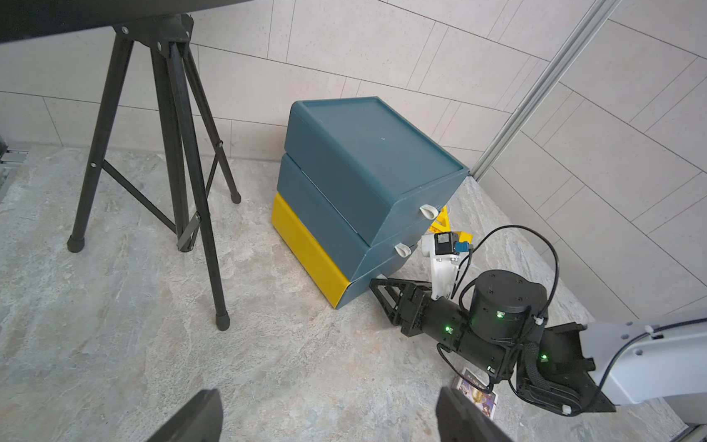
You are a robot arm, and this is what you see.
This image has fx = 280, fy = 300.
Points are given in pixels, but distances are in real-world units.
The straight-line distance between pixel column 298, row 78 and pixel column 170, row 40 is 0.360 m.
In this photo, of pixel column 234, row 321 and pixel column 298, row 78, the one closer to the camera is pixel column 234, row 321.
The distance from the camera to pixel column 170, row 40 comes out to 0.223 m.
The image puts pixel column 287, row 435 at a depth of 0.309 m.
